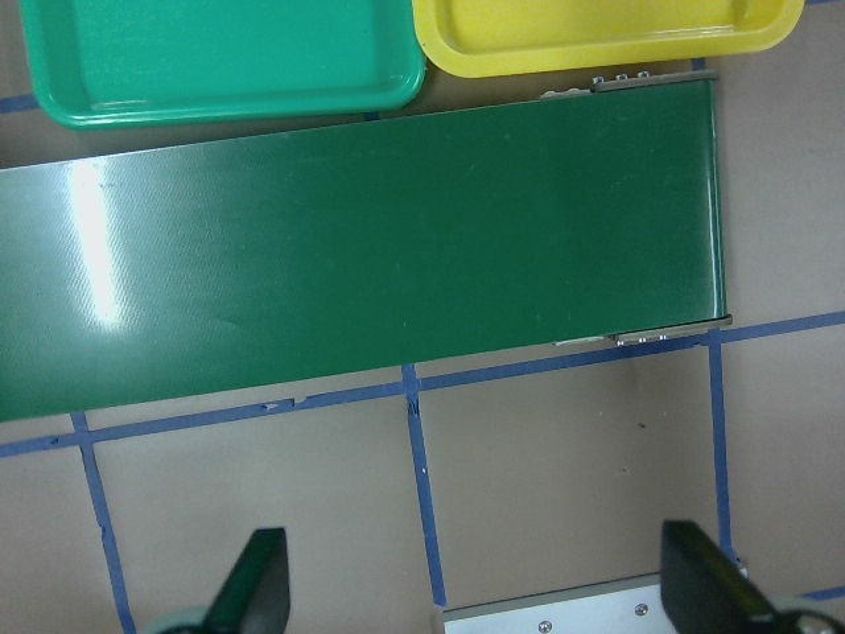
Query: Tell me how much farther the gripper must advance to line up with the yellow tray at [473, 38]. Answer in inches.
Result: approximately 11.5 in
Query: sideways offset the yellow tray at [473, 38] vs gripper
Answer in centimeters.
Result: right: 2.1 cm
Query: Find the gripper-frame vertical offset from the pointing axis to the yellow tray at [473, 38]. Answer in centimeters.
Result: up: 22.0 cm
